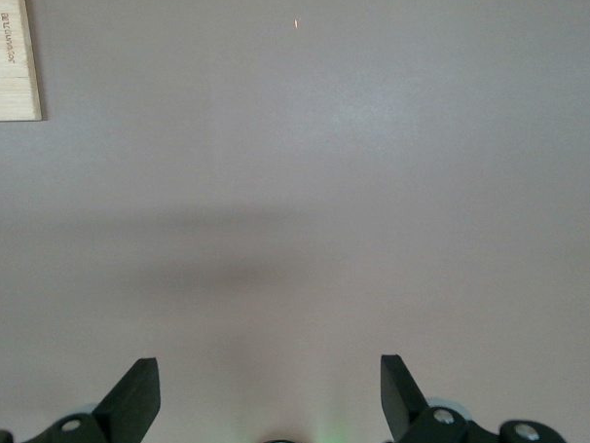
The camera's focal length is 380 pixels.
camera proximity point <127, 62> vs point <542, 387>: point <127, 62>
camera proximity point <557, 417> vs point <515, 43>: point <515, 43>
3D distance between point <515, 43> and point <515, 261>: 13.7 in
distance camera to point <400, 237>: 24.9 in
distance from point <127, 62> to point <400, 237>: 20.5 in
